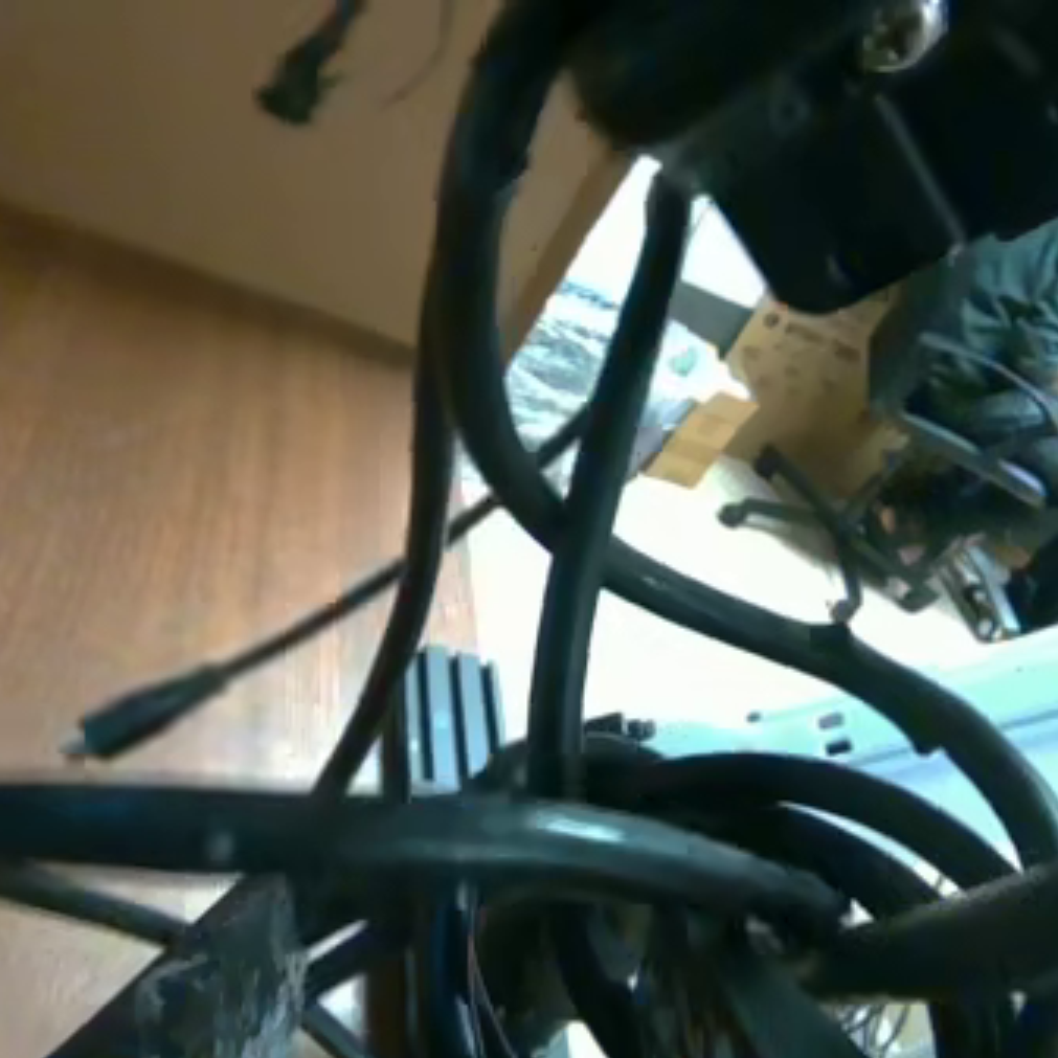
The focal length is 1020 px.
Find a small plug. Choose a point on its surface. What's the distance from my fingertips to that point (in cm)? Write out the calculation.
Where the fingertips would meet: at (478, 927), depth ≈ 9.5 cm
Small plug: at (142, 711), depth ≈ 48.9 cm
Forward = object depth − fingertip depth = 48.9 − 9.5 = 39.4 cm
Right of the fingertips ≈ -16.5 cm
Down from the fingertips ≈ 3.5 cm
Total distance = √(forward² + right² + down²) = √(39.4² + (-16.5)² + 3.5²) = 42.9 cm
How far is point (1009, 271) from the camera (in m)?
2.261
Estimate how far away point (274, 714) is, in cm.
52.4
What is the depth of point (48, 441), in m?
0.586
